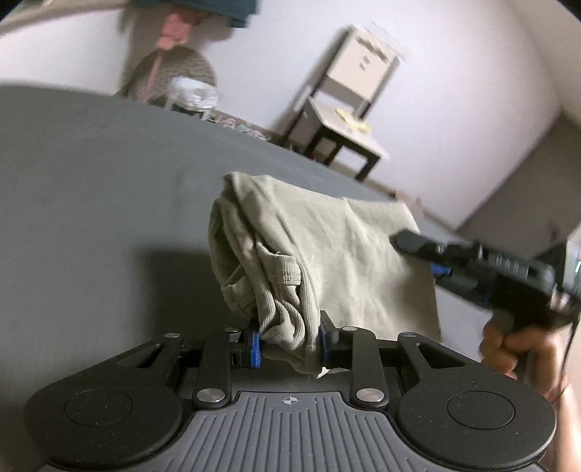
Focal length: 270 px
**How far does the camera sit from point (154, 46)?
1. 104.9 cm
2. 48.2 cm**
1.

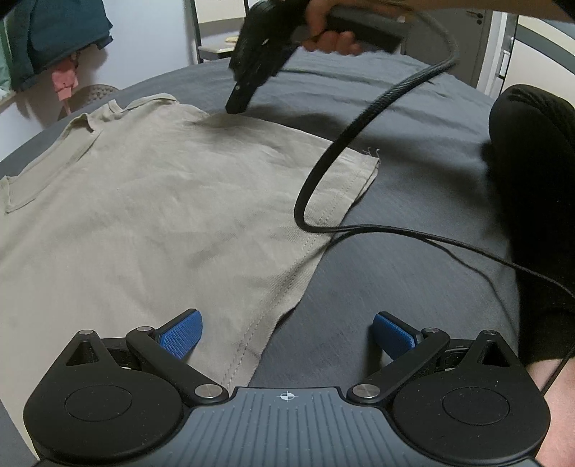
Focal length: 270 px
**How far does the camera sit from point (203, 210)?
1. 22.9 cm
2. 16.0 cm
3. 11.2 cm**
1.

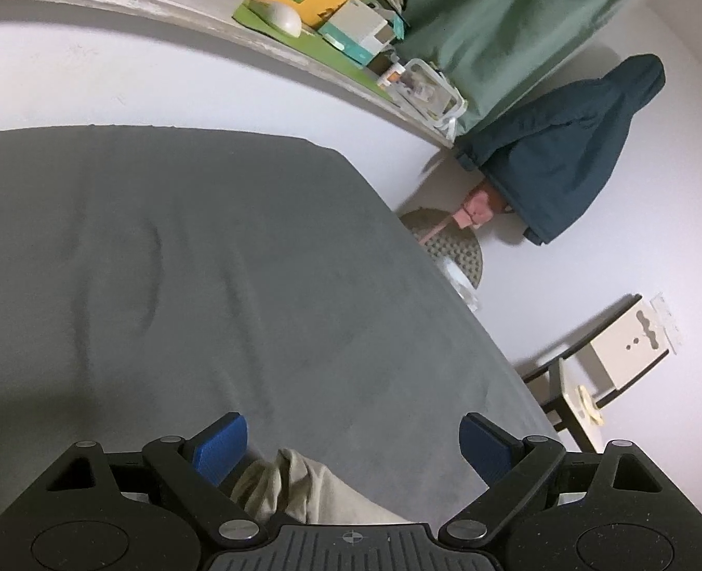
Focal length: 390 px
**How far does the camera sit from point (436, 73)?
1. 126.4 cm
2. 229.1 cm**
1.

